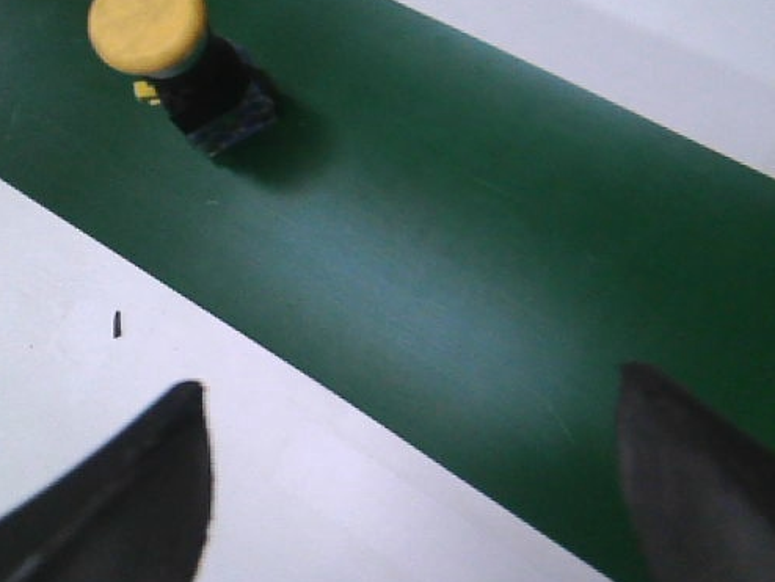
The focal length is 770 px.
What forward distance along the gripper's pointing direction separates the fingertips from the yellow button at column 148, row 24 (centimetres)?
14.4
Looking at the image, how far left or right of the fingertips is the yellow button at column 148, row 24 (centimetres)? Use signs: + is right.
-8.3
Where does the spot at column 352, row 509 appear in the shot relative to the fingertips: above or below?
below
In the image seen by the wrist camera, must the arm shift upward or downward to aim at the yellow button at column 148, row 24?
up
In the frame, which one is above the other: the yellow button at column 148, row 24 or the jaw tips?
the yellow button at column 148, row 24
